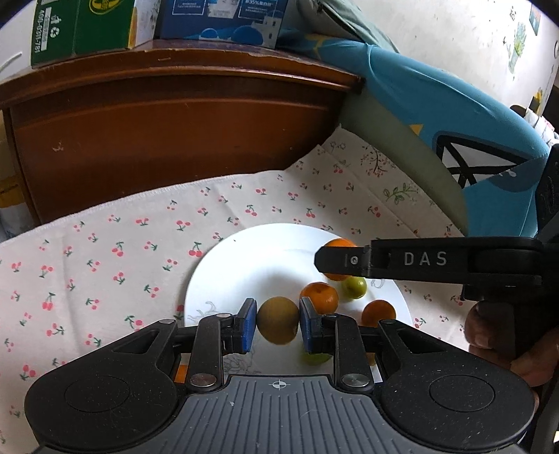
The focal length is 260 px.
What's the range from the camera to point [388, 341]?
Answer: about 7.7 centimetres
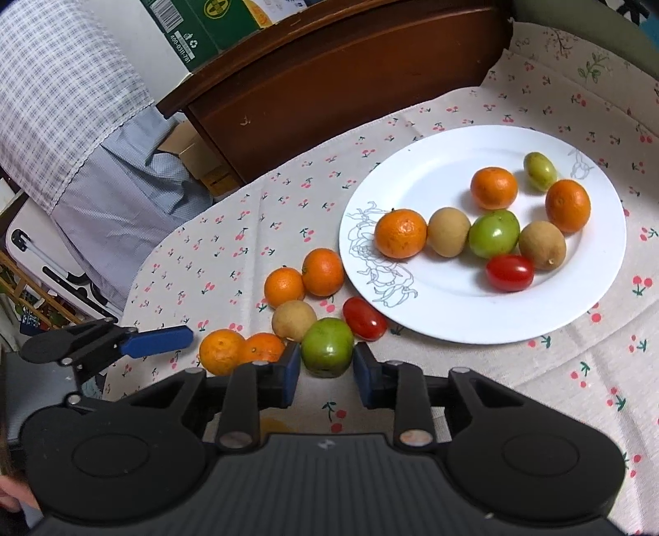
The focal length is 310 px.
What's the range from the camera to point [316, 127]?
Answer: about 37.0 centimetres
